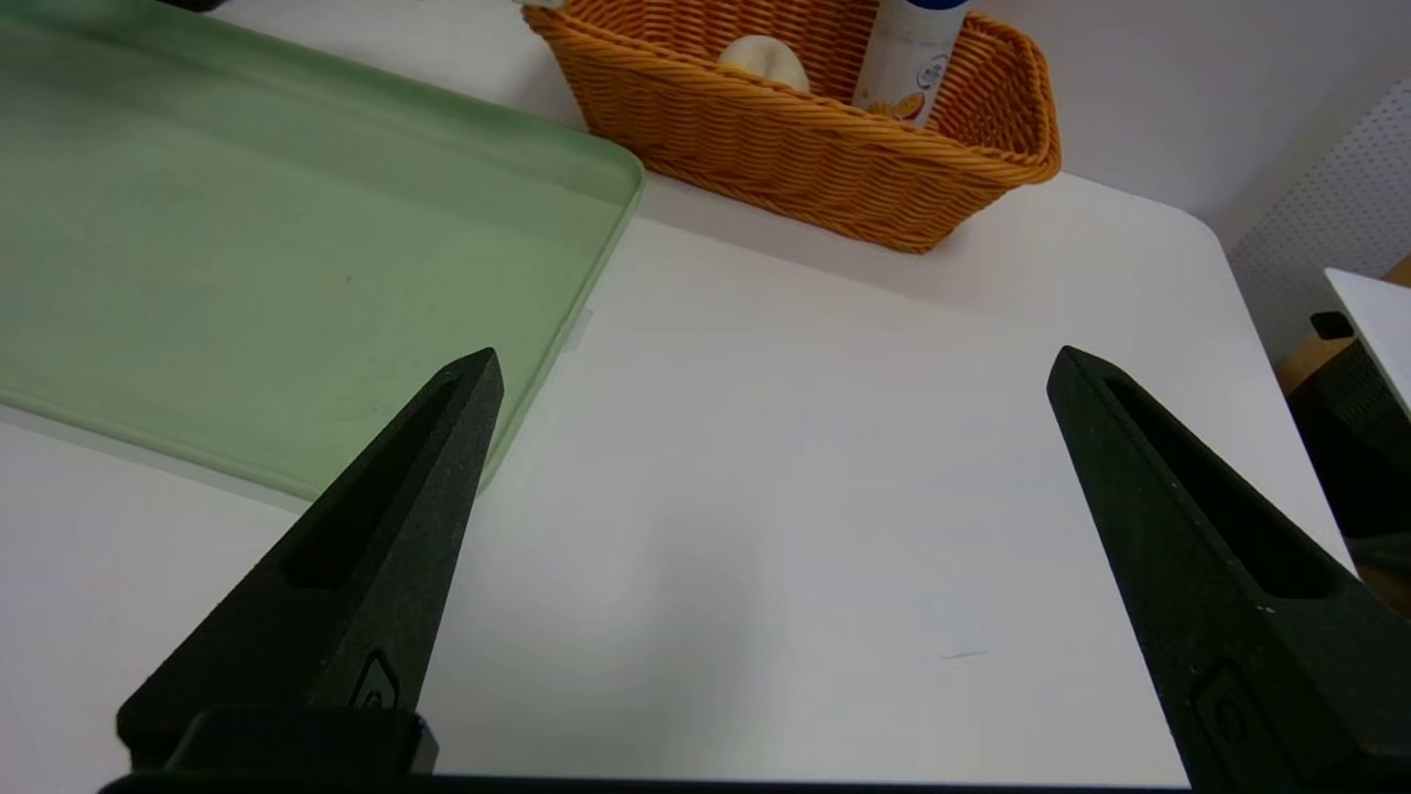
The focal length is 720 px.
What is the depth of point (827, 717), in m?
0.253
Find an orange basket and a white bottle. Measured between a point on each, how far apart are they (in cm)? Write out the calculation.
Orange basket: at (884, 180), depth ≈ 38.9 cm
White bottle: at (889, 64), depth ≈ 42.3 cm
Difference across the image ≈ 8.1 cm
Depth difference = 42.3 - 38.9 = 3.4 cm
Straight-line distance = sqrt(difference across the image^2 + depth difference^2) = sqrt(8.1^2 + 3.4^2) = 8.8 cm
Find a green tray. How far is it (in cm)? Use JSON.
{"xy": [295, 224], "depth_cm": 35.0}
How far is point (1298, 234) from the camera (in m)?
1.333
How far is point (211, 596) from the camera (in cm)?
23.6
